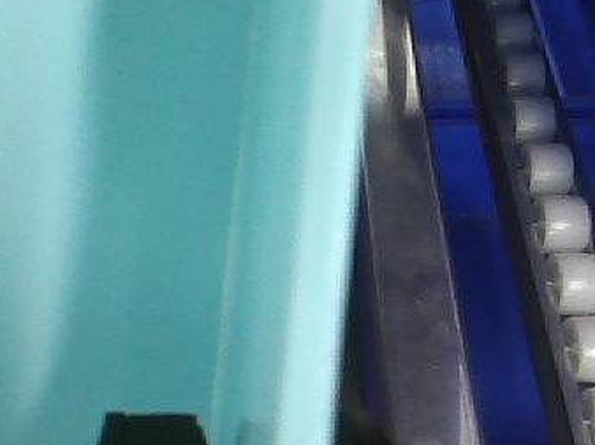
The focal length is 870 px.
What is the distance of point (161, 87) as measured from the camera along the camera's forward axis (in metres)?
0.194

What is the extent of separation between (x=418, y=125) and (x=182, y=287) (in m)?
0.257

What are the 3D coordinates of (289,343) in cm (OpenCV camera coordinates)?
(-0.1, 1.1, 8.2)

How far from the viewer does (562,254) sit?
433 mm

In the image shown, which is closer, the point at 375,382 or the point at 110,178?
the point at 110,178

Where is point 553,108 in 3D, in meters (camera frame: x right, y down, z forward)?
(0.139, -0.063, 0.492)

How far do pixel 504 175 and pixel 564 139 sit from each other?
0.036 meters

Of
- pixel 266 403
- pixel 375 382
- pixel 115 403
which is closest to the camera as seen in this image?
pixel 266 403

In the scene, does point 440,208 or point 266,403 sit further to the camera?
point 440,208

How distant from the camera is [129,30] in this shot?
193 mm

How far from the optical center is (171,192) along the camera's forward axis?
195mm

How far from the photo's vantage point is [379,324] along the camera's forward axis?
370 millimetres

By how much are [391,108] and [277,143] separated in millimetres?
334

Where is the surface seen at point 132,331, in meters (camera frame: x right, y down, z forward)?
(-0.036, 0.024, 0.189)

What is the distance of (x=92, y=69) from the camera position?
0.192 meters

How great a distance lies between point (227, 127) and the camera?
0.653 feet

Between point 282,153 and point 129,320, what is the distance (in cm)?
10.1

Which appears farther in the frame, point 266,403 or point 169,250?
point 169,250

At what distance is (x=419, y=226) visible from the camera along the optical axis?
1.288 ft

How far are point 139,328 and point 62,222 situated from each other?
0.096 feet

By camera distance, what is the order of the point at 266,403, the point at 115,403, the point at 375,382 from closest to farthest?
the point at 266,403
the point at 115,403
the point at 375,382

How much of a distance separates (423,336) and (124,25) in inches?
8.66

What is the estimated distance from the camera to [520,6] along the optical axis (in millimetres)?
541
